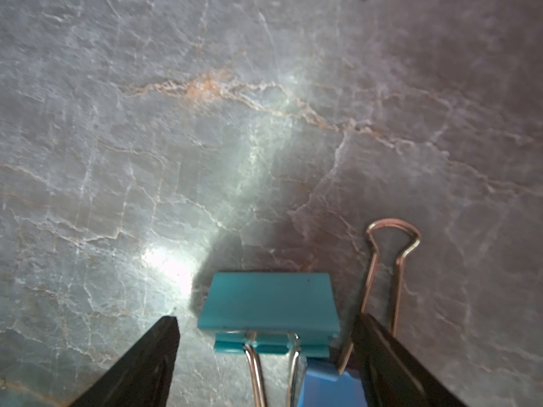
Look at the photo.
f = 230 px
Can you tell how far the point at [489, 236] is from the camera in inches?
Roughly 3.9 inches.
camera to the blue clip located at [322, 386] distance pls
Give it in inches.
Its depth is about 4.1 inches.
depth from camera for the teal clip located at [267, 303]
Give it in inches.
Its depth is about 3.5 inches.
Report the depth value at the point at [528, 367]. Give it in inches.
Close to 4.1 inches.
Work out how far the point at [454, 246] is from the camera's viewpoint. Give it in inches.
About 3.9 inches from the camera.
